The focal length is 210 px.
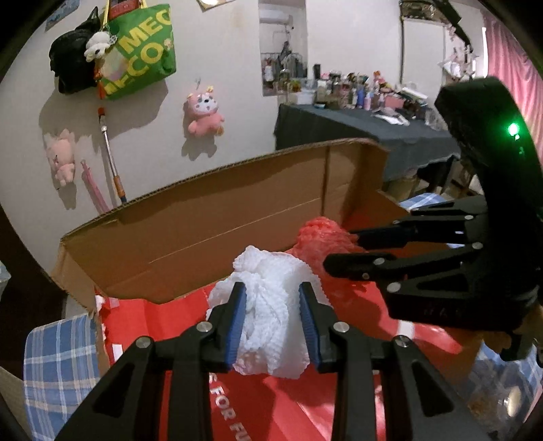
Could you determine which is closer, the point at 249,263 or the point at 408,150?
the point at 249,263

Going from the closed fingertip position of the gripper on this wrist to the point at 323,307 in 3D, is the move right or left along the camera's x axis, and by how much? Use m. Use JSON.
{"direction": "right", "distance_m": 0.024}

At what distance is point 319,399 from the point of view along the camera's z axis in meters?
0.143

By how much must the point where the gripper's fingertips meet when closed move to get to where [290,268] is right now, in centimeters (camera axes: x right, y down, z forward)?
(1.1, -1.5, -0.7)

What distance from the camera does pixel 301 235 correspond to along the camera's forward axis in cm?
18.2

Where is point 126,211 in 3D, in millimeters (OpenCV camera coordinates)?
(-117, -19, 137)

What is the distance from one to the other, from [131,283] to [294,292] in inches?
6.78

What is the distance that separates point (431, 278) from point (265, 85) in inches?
45.72

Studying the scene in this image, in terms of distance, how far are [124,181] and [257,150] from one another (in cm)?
76.5

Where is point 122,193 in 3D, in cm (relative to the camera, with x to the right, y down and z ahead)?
(-65.3, -18.2, 72.5)

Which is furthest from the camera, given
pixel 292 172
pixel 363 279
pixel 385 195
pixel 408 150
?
pixel 408 150

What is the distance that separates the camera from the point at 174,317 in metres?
0.207

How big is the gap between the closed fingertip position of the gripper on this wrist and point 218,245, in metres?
0.100

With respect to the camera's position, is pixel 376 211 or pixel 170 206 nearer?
pixel 170 206

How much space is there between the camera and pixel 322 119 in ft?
2.521

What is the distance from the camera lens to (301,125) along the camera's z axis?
90.5 cm

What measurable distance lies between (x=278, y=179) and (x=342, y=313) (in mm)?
157

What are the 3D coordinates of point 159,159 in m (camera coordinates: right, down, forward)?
(-0.569, -0.384, 0.895)

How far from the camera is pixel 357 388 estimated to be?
4.4 cm

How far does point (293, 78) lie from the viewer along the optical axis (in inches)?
36.27

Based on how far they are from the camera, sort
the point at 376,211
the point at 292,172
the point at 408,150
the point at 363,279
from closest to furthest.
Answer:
the point at 363,279
the point at 292,172
the point at 376,211
the point at 408,150

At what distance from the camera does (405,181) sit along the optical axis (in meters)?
1.132

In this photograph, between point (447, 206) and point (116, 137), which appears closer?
point (447, 206)

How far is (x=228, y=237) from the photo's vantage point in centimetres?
21.1

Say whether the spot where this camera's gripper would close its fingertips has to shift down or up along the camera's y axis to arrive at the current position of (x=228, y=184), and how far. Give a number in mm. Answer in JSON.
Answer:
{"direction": "up", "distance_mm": 79}

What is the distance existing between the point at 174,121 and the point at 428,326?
1.128 metres

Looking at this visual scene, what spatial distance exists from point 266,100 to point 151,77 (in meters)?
0.628
